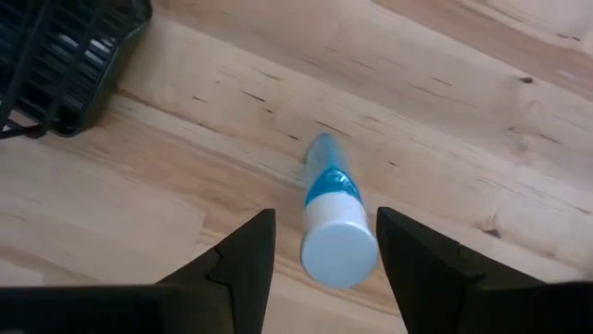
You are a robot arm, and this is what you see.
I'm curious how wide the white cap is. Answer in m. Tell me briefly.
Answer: Approximately 0.020m.
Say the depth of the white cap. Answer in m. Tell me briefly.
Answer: 0.085m or so.
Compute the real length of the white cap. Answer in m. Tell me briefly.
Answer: Looks like 0.028m.
